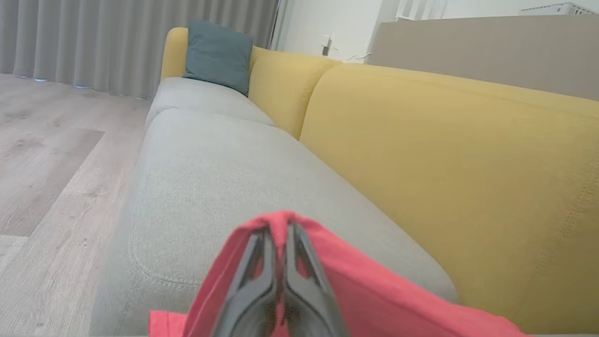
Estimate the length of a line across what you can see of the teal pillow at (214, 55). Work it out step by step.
True size ≈ 43.6 cm
Edge pixels: (187, 47), (248, 65)
Size in pixels = sqrt((248 - 187)^2 + (65 - 47)^2) = 64 px
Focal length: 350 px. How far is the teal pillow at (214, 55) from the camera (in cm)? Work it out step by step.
Depth = focal length * true size / size in pixels = 350 * 43.6 / 64 = 238.4 cm
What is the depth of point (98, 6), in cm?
293.3
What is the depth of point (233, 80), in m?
2.491
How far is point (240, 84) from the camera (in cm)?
252.2
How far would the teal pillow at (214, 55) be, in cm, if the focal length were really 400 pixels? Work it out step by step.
Depth = focal length * true size / size in pixels = 400 * 43.6 / 64 = 272.5 cm
